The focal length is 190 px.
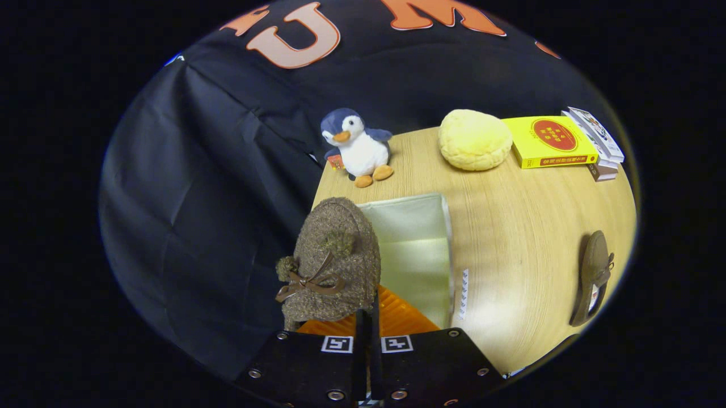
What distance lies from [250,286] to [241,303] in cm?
9.8

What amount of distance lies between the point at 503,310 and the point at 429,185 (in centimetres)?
34.2

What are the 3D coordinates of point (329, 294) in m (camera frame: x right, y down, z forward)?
(-0.025, 0.061, 0.105)

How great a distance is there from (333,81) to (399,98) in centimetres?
23.4

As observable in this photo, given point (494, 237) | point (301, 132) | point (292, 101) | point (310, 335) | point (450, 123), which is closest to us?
point (310, 335)

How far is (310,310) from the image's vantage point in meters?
0.10

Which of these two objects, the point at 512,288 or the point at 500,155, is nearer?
the point at 512,288

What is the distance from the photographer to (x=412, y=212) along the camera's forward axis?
23.9cm

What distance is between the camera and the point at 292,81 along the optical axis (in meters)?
0.47

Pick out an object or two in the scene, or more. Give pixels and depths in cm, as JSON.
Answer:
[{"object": "open box", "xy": [417, 255], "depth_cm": 32.2}, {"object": "bun toy", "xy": [475, 139], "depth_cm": 28.7}, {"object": "penguin toy", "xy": [357, 146], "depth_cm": 41.4}, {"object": "bench", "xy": [522, 226], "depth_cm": 26.4}]

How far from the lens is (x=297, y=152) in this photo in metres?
0.79

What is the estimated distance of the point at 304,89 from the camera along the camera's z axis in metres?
0.52

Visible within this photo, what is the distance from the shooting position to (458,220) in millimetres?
338

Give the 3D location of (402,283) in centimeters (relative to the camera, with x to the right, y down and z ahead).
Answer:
(6.2, 15.0, 31.3)

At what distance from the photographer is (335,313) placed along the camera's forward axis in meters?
0.09

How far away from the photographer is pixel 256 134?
0.62 meters

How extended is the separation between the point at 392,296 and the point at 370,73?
2.066 feet
